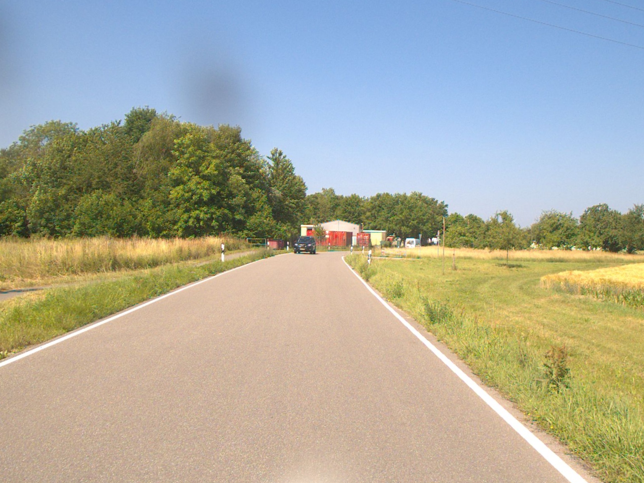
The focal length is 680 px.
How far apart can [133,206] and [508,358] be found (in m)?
70.4

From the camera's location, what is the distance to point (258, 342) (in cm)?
991

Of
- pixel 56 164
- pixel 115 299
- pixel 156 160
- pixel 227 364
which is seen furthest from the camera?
pixel 156 160

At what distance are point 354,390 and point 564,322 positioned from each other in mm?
14312

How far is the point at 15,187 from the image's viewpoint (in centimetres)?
6897

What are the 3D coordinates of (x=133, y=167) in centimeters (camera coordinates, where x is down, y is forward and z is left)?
(-818, 7900, 2179)

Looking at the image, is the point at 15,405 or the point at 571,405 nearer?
the point at 571,405

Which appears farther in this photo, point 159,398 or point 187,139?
point 187,139

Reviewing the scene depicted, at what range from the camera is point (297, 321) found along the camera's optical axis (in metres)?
12.5

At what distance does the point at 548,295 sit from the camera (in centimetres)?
2821

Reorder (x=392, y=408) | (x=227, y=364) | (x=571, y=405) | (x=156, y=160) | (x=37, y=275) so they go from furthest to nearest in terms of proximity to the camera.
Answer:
(x=156, y=160) → (x=37, y=275) → (x=227, y=364) → (x=392, y=408) → (x=571, y=405)

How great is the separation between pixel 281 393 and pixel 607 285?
27953mm

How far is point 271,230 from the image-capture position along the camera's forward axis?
7849 cm

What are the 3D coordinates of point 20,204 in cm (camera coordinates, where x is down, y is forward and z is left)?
(-349, 6801, 2989)

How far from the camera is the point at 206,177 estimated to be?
250ft

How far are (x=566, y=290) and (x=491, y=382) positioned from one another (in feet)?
84.7

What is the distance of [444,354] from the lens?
929cm

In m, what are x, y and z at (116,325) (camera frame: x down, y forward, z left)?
(1.38, 11.68, 3.52)

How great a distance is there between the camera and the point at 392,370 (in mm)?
8009

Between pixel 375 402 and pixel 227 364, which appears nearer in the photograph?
pixel 375 402

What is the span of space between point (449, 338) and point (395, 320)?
2919 millimetres

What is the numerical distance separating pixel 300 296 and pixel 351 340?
26.2 feet

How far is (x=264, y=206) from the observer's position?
79.6 m
